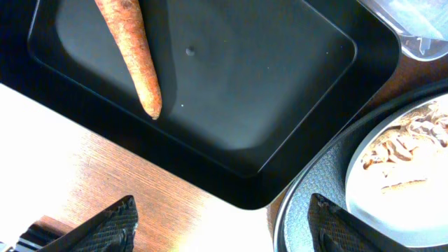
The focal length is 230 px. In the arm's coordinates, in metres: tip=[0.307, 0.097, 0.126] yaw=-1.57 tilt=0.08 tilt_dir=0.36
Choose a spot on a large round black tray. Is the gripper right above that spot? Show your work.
Large round black tray: pixel (295, 227)
Going straight down, the gripper lands at: (227, 110)
Error right in the picture ≈ 0.085 m
Error up in the picture ≈ -0.146 m
Picture right, in the arm's axes = (cos(yaw), sin(yaw)) = (cos(-1.57), sin(-1.57)) = (0.001, -1.000)
Picture up, in the arm's axes = (-sin(yaw), cos(yaw)) = (1.000, 0.001)
Move = error right · picture right + error up · picture up = 0.085 · (0.001, -1.000) + (-0.146) · (1.000, 0.001) = (-0.146, -0.085) m
Goal = tip + move = (0.307, 0.097) + (-0.146, -0.085) = (0.161, 0.012) m
Distance to move = √((-0.146)² + (-0.085)²) = 0.169 m
Lined up (within 0.02 m)? 0.169 ≥ 0.02, so no
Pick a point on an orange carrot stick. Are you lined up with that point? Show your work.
Orange carrot stick: pixel (133, 57)
Going straight down, the gripper lands at: (227, 110)
Error right in the picture ≈ -0.074 m
Error up in the picture ≈ 0.051 m
Picture right, in the arm's axes = (cos(yaw), sin(yaw)) = (cos(-1.57), sin(-1.57)) = (0.001, -1.000)
Picture up, in the arm's axes = (-sin(yaw), cos(yaw)) = (1.000, 0.001)
Move = error right · picture right + error up · picture up = -0.074 · (0.001, -1.000) + 0.051 · (1.000, 0.001) = (0.051, 0.074) m
Goal = tip + move = (0.307, 0.097) + (0.051, 0.074) = (0.358, 0.171) m
Distance to move = √(0.051² + 0.074²) = 0.090 m
Lined up (within 0.02 m)? 0.090 ≥ 0.02, so no
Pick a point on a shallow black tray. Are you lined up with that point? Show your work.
Shallow black tray: pixel (231, 91)
Going straight down, the gripper lands at: (227, 110)
Error right in the picture ≈ 0.003 m
Error up in the picture ≈ 0.019 m
Picture right, in the arm's axes = (cos(yaw), sin(yaw)) = (cos(-1.57), sin(-1.57)) = (0.001, -1.000)
Picture up, in the arm's axes = (-sin(yaw), cos(yaw)) = (1.000, 0.001)
Move = error right · picture right + error up · picture up = 0.003 · (0.001, -1.000) + 0.019 · (1.000, 0.001) = (0.019, -0.003) m
Goal = tip + move = (0.307, 0.097) + (0.019, -0.003) = (0.326, 0.094) m
Distance to move = √(0.019² + (-0.003)²) = 0.019 m
Lined up (within 0.02 m)? 0.019 < 0.02, so yes
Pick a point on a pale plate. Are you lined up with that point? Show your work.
Pale plate: pixel (420, 203)
Going straight down, the gripper lands at: (227, 110)
Error right in the picture ≈ 0.221 m
Error up in the picture ≈ -0.106 m
Picture right, in the arm's axes = (cos(yaw), sin(yaw)) = (cos(-1.57), sin(-1.57)) = (0.001, -1.000)
Picture up, in the arm's axes = (-sin(yaw), cos(yaw)) = (1.000, 0.001)
Move = error right · picture right + error up · picture up = 0.221 · (0.001, -1.000) + (-0.106) · (1.000, 0.001) = (-0.106, -0.221) m
Goal = tip + move = (0.307, 0.097) + (-0.106, -0.221) = (0.201, -0.124) m
Distance to move = √((-0.106)² + (-0.221)²) = 0.245 m
Lined up (within 0.02 m)? 0.245 ≥ 0.02, so no
